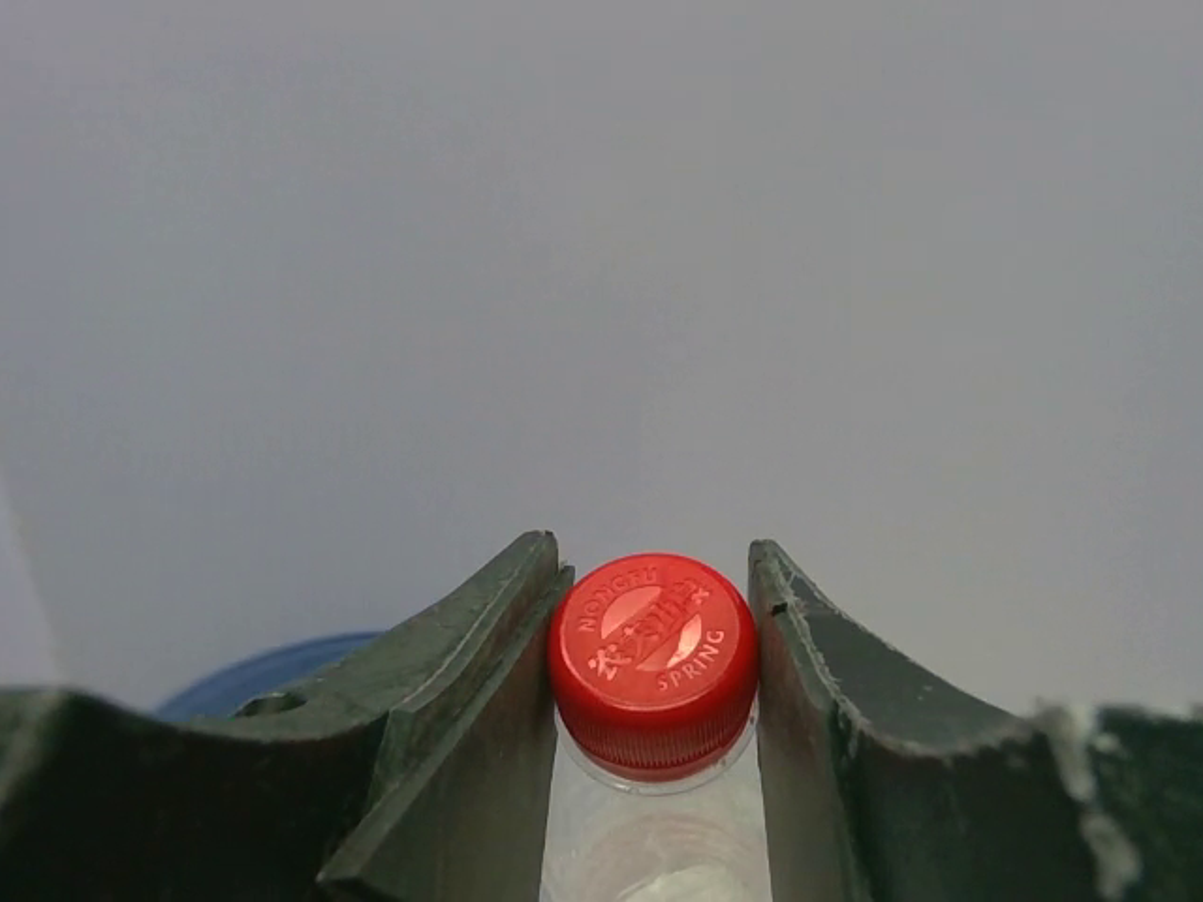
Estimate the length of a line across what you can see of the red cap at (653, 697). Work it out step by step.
Actual size ≈ 3.1 cm
Edge pixels: (653, 553), (653, 780)
Size in pixels = 780 − 553 = 227 px
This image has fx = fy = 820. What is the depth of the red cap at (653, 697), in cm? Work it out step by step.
Depth = focal length × actual size ÷ size in pixels = 820 × 3.1 ÷ 227 = 11.2 cm
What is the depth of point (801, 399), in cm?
64.3
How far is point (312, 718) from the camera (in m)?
0.066
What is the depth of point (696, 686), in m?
0.106
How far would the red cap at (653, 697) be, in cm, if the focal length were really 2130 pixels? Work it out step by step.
Depth = focal length × actual size ÷ size in pixels = 2130 × 3.1 ÷ 227 = 29.1 cm
